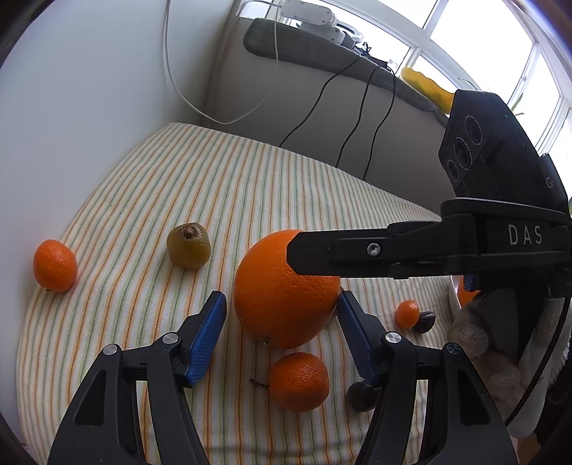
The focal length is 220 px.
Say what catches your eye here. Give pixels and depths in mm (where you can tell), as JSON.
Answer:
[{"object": "green-brown fruit", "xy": [188, 246], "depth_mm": 137}, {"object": "tiny orange fruit", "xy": [407, 314], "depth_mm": 172}, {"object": "small mandarin", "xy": [299, 381], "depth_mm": 96}, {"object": "big orange", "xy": [279, 297], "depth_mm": 93}, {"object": "white wall", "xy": [89, 125]}]

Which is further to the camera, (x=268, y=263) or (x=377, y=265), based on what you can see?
(x=268, y=263)

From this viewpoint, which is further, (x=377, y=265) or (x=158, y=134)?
(x=158, y=134)

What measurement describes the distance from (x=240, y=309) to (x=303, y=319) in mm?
31

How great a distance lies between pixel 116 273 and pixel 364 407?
198 millimetres

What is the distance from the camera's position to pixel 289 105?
0.383m

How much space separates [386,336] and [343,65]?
449 millimetres

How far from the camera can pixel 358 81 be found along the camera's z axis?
33.4 cm

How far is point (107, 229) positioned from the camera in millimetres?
141

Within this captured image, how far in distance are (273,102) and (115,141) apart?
1.036ft

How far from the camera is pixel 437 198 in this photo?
52.9cm

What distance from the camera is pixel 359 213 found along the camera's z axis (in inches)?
10.48

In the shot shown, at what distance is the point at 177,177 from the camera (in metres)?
0.201

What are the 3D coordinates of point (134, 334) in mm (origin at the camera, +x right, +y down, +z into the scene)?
(-93, 61, 106)

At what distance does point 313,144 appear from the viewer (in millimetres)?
443

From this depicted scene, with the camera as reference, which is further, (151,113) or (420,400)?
(151,113)

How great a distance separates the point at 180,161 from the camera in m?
0.217

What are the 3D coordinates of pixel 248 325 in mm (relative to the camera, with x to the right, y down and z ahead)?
(-17, 43, 102)
